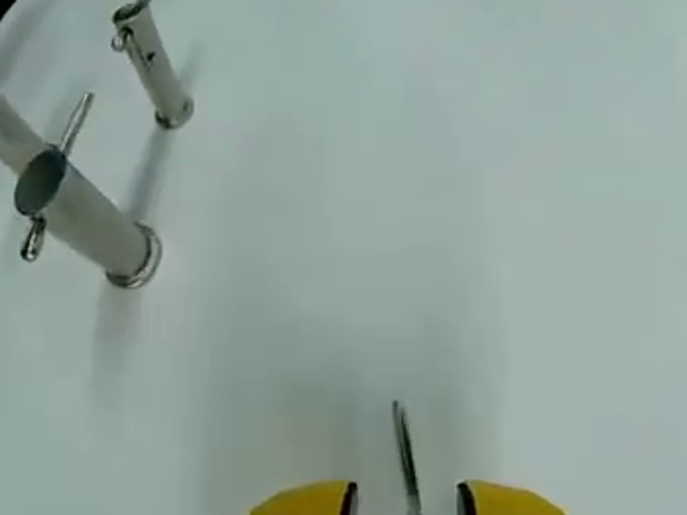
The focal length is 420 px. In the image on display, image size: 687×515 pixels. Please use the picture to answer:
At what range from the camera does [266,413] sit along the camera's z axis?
0.431 ft

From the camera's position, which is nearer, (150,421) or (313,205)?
(150,421)

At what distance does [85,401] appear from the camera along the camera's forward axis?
0.427 feet

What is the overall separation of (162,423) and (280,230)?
0.269ft

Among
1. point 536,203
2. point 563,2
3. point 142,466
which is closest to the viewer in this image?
point 142,466

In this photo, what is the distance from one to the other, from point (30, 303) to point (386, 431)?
0.16m

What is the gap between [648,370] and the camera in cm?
13.6

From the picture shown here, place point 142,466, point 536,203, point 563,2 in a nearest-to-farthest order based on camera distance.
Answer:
point 142,466
point 536,203
point 563,2

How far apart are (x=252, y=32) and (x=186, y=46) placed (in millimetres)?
36

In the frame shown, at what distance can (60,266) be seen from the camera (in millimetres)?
148

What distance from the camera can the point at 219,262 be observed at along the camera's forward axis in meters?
0.15

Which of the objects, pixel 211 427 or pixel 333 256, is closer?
pixel 211 427

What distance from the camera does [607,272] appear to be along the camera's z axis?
0.15 meters

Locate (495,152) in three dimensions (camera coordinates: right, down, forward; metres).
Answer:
(0.064, -0.046, 0.167)

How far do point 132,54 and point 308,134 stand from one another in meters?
0.08

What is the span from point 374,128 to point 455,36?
3.15 inches

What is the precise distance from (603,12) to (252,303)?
0.963 feet

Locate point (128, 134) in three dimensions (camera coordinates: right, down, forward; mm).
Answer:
(-99, -58, 168)

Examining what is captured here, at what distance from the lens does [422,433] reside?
0.424 feet

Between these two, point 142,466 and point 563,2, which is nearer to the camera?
point 142,466

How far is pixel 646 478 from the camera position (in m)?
0.12

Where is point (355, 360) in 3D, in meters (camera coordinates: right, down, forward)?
(0.004, 0.035, 0.138)

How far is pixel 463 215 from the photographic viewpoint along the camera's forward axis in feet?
0.51
